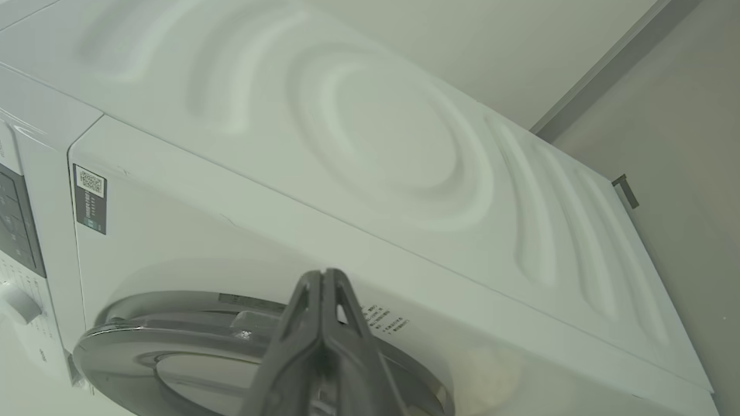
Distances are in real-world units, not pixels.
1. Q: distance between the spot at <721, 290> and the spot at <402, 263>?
0.483 meters
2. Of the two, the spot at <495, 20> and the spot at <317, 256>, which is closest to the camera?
The spot at <317, 256>
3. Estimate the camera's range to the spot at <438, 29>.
0.769 meters
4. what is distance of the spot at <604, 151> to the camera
0.821 meters
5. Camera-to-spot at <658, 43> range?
0.808 meters
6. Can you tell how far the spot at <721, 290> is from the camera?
0.526 meters
